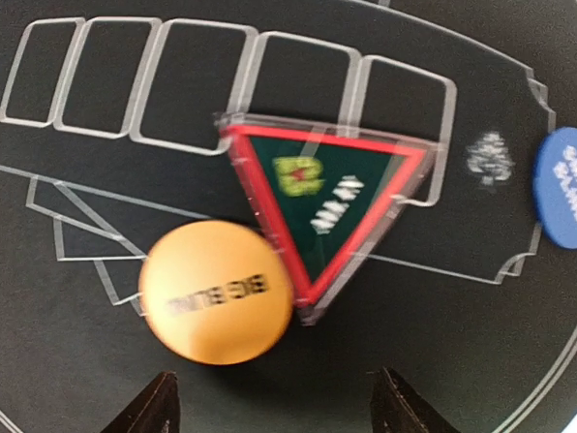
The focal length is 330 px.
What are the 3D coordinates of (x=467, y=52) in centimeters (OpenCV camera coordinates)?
(6.7, -6.0, 10.2)

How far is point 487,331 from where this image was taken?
4.25 inches

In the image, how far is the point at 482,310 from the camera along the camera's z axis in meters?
0.108

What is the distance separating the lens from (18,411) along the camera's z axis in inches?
4.34

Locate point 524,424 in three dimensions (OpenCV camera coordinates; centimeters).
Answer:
(11.5, 9.8, 11.1)

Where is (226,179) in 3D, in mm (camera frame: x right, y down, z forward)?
(-20, -12, 104)

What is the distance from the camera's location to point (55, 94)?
102 millimetres

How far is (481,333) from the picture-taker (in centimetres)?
10.8

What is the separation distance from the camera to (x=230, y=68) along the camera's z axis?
0.335 ft

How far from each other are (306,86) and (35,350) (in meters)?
0.153

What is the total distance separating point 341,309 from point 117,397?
0.315ft

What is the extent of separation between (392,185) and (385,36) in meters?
0.053

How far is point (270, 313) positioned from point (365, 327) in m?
0.033

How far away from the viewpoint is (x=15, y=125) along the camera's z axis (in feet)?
0.336

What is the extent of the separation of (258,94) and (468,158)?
0.244 feet

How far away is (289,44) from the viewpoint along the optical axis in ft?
0.334

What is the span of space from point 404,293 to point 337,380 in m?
0.039

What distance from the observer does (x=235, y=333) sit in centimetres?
10.4
